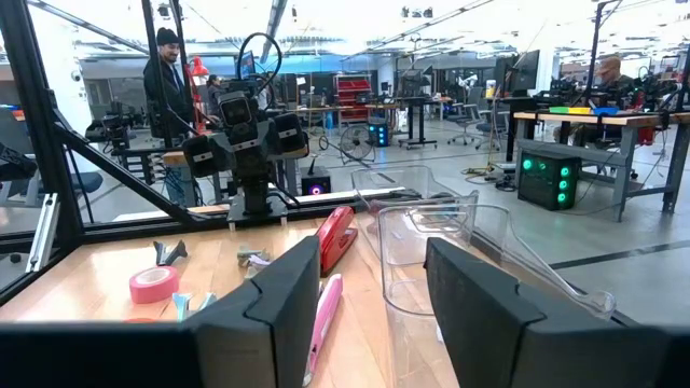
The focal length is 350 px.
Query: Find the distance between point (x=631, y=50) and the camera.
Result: roughly 3874 mm
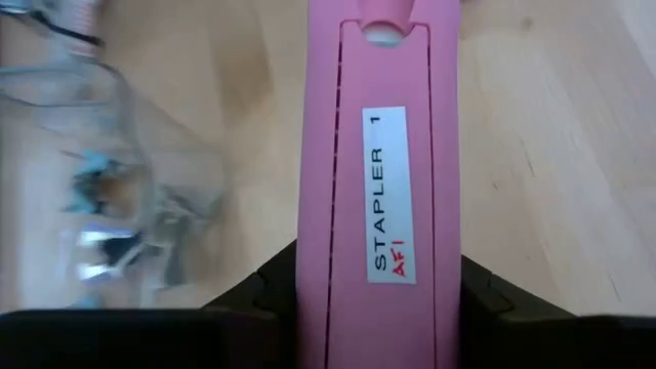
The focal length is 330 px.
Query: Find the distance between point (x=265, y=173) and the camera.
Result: roughly 248 mm
